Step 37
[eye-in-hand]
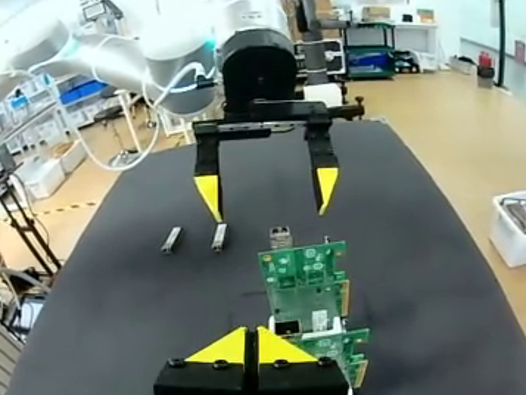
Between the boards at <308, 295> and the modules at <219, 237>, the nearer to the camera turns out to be the boards.
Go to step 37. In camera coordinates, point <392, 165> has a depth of 21.7 inches.
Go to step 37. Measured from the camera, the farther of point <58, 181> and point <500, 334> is point <58, 181>.
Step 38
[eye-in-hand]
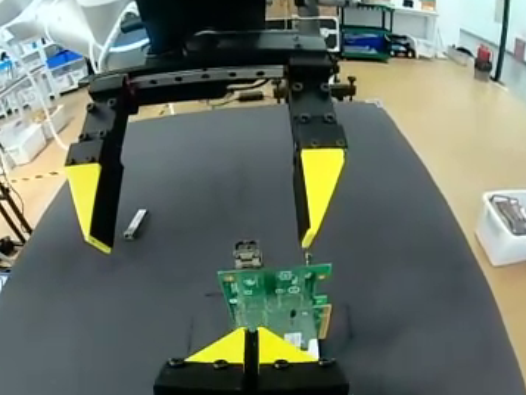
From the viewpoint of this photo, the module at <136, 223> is 16.3 inches away.
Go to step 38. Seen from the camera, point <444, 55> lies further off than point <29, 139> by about 58.1 inches.
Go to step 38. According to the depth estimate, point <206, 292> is 12.9 inches from the camera.
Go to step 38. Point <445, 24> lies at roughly 138.9 inches from the camera.
